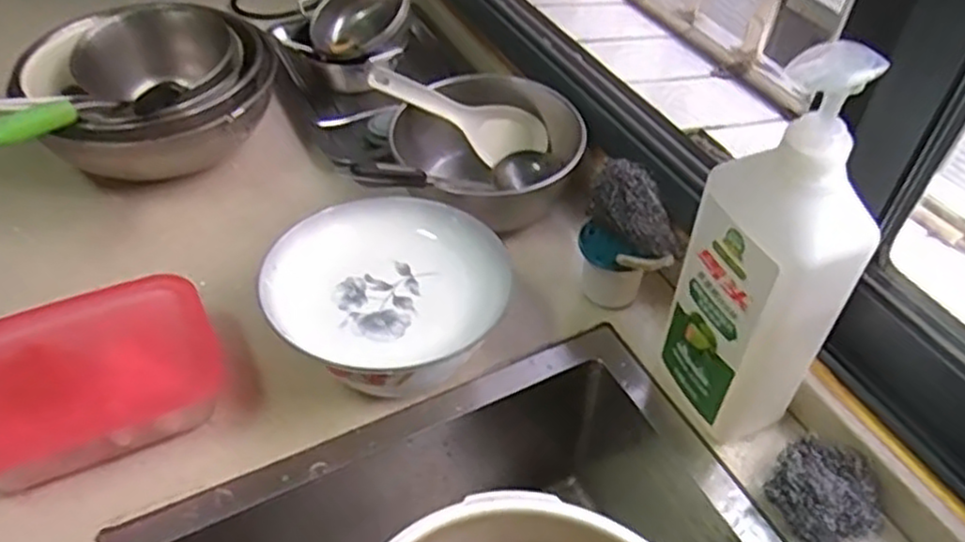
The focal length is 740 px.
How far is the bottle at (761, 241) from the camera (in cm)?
47.3
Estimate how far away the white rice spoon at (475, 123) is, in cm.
75.0
